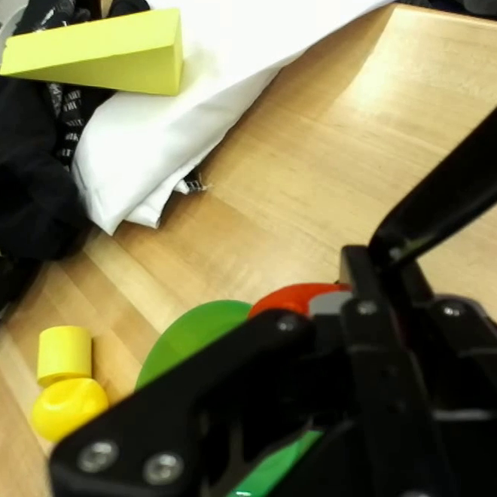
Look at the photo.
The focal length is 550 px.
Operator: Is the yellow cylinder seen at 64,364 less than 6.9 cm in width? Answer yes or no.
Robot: yes
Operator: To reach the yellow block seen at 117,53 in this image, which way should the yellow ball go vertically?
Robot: up
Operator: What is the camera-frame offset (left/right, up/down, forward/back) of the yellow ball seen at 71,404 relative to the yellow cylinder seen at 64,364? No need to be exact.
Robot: 2 cm to the right; 2 cm down; 3 cm back
